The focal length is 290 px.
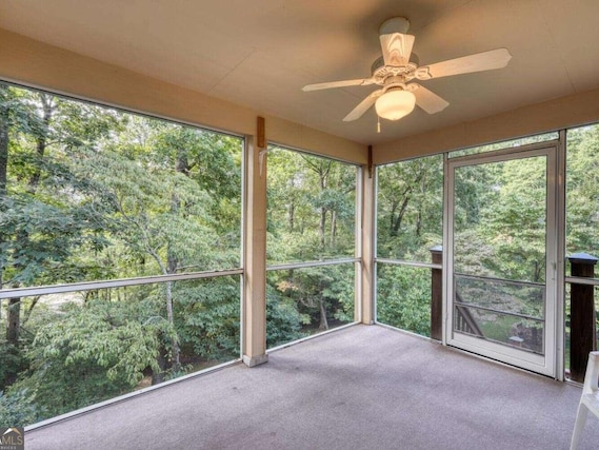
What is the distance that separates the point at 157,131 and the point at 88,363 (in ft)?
6.91

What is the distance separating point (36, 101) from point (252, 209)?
5.99ft

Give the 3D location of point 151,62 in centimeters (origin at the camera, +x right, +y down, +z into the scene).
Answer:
(-109, -119, 209)

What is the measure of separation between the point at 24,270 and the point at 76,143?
3.30 ft

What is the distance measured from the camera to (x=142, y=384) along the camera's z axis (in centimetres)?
260

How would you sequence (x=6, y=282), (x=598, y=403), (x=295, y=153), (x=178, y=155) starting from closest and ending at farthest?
(x=598, y=403) → (x=6, y=282) → (x=178, y=155) → (x=295, y=153)

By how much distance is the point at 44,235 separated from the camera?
2.07 m

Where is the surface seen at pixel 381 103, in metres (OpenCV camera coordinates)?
(0.46, -0.68, 1.62)

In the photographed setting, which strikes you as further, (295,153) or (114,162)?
(295,153)

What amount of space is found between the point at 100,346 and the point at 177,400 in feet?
2.70

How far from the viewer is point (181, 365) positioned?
2.84m

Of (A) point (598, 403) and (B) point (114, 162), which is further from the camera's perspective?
(B) point (114, 162)

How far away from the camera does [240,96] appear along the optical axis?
103 inches

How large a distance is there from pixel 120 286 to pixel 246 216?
4.19 feet

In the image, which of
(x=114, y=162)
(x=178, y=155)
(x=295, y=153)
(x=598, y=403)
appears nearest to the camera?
(x=598, y=403)

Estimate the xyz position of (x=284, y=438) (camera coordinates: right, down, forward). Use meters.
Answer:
(-0.10, 1.39, 1.87)

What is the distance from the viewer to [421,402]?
2.29 m

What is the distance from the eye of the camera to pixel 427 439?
1876mm

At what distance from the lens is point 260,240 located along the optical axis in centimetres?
299

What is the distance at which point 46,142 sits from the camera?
2.11m

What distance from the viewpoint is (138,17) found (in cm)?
163

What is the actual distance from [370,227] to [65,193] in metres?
3.48

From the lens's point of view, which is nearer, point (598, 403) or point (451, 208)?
point (598, 403)
